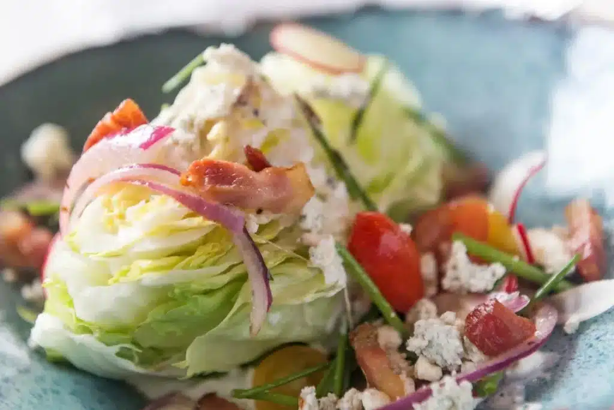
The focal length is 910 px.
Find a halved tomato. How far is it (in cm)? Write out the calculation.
Location: (388, 259)
Edges: (361, 212), (414, 303)
Apparent size = sqrt((414 - 361)^2 + (303 - 212)^2) = 105 px
Real size: about 2.7 cm
Distance = focal length * real size / apparent size = 910 * 2.7 / 105 = 23.4 cm
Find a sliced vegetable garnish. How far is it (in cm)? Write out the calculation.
Location: (508, 262)
Edges: (452, 236), (571, 287)
Apparent size = sqrt((571 - 452)^2 + (287 - 236)^2) = 129 px
Real size: about 3.3 cm
Distance = focal length * real size / apparent size = 910 * 3.3 / 129 = 23.3 cm
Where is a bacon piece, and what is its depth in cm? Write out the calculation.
Location: (251, 185)
Edges: (181, 176), (312, 193)
Apparent size = sqrt((312 - 181)^2 + (193 - 176)^2) = 132 px
Real size: about 3.1 cm
Distance = focal length * real size / apparent size = 910 * 3.1 / 132 = 21.4 cm
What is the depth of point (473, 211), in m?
0.251
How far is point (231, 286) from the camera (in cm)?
21.5
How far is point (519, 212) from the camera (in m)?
0.270
